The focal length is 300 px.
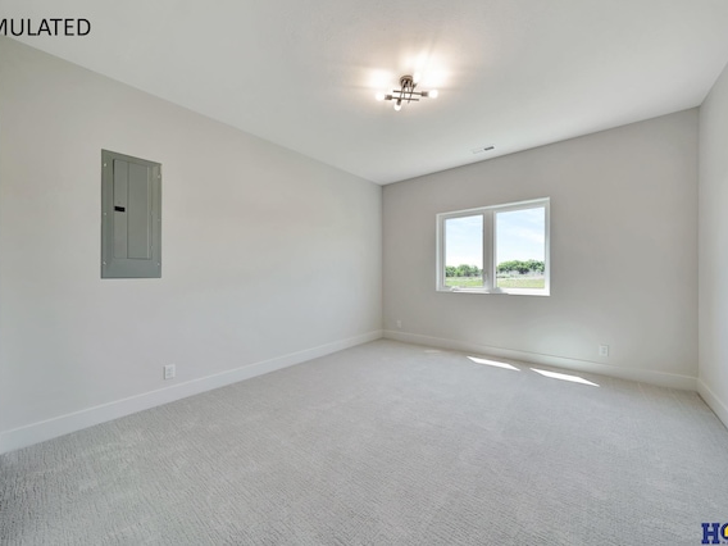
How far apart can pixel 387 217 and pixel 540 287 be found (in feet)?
8.58

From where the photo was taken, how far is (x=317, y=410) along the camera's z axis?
2.52 meters

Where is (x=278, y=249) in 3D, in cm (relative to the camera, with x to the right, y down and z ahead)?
(-102, -29, 362)

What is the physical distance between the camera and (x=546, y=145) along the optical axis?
354 cm

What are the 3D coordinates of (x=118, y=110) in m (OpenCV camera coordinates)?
(-1.97, -1.31, 2.46)

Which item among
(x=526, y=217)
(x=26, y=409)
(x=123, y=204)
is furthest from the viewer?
(x=526, y=217)

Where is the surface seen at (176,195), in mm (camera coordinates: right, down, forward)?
(-1707, -709, 2775)

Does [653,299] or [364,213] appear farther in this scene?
[364,213]

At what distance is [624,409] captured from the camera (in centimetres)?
243

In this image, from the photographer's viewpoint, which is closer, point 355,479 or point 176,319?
point 355,479

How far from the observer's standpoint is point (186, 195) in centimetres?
284

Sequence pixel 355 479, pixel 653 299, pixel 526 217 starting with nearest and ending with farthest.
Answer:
1. pixel 355 479
2. pixel 653 299
3. pixel 526 217

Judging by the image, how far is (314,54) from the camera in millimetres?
2110

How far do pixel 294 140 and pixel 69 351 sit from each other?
2.79 meters

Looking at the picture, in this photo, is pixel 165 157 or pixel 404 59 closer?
pixel 404 59

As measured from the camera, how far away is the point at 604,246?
3.18m

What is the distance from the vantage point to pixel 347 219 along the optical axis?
4.58 metres

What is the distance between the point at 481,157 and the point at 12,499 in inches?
194

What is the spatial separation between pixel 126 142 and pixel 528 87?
3.34 metres

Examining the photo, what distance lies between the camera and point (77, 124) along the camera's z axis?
7.45 ft

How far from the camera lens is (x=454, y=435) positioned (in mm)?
2109

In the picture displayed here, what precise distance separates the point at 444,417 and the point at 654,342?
2.42 meters

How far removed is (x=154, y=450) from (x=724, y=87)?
483 centimetres
